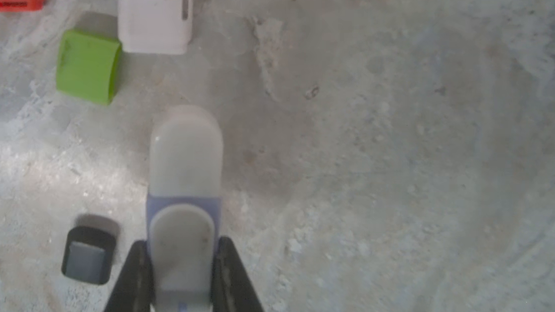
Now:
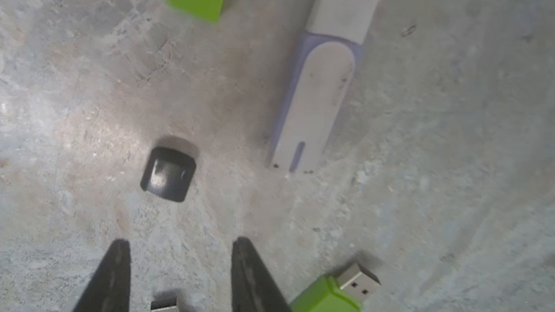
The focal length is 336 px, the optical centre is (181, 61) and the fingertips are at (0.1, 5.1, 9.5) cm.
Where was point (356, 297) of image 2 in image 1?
out of view
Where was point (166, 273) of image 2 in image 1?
out of view
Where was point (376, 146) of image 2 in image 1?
[303, 212]
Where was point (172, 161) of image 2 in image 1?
[88, 243]
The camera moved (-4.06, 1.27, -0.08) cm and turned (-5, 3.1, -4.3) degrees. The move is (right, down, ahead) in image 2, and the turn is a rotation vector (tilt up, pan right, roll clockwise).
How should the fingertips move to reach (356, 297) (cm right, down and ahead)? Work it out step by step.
In image 1: out of view, so can't triangulate
Depth by eye ≈ 14.2 cm
Right of the camera ≈ 7.5 cm
Down from the camera ≈ 9.3 cm
Offset = (right, down, depth) - fingertips = (7.5, 9.3, 14.2) - (0.1, 5.1, 9.5) = (7.4, 4.2, 4.7) cm
Would the fingertips close on that exact spot? no
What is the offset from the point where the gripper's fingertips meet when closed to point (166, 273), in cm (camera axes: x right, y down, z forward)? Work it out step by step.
In image 1: out of view, so can't triangulate
Depth by eye ≈ 14.7 cm
Right of the camera ≈ -0.6 cm
Down from the camera ≈ 8.6 cm
Offset = (right, down, depth) - fingertips = (-0.6, 8.6, 14.7) - (0.1, 5.1, 9.5) = (-0.7, 3.5, 5.2) cm
Would the fingertips close on that exact spot? no
